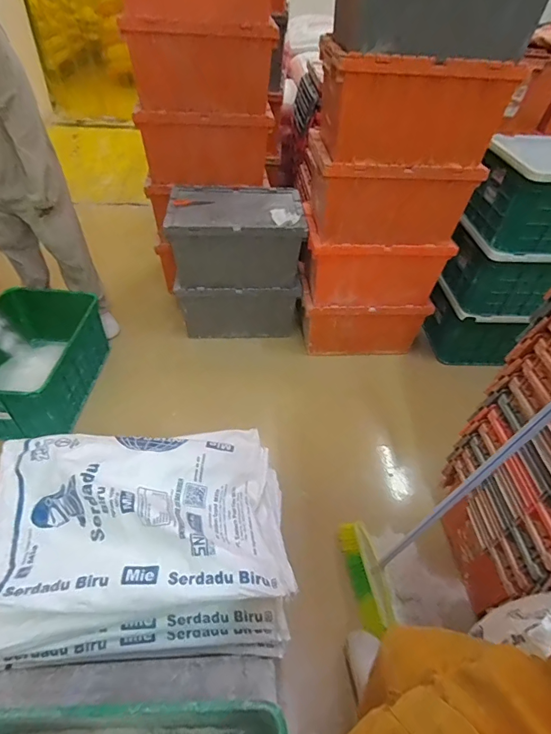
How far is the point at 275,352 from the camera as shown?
2.05m

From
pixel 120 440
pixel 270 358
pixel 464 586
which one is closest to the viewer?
pixel 120 440

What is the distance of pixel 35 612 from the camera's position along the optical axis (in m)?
0.95

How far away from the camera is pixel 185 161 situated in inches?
79.18

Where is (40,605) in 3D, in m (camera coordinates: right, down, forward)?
(-0.538, 0.546, 0.943)

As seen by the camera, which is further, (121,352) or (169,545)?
(121,352)

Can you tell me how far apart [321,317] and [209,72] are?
116.6cm

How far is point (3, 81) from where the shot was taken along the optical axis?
144.0cm

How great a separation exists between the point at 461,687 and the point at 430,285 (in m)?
1.86

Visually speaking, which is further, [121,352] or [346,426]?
[121,352]

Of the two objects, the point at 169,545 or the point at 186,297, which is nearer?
the point at 169,545

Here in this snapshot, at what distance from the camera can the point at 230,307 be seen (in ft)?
6.83

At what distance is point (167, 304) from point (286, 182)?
111.9cm

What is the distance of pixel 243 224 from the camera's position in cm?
178.3

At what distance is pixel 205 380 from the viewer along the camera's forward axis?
2.00m

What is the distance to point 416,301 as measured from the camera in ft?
6.65

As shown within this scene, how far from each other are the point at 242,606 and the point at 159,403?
1.07 meters

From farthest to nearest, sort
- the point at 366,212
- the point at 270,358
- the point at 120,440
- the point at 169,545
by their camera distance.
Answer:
the point at 270,358 > the point at 366,212 > the point at 120,440 > the point at 169,545

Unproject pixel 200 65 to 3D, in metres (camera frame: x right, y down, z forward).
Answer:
(-0.320, -1.278, 1.747)

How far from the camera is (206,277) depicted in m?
1.97

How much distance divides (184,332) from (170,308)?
34.0 centimetres

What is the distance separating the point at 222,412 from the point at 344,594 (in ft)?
2.99

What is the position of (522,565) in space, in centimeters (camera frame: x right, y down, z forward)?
(63.5, 51.2, 106.2)
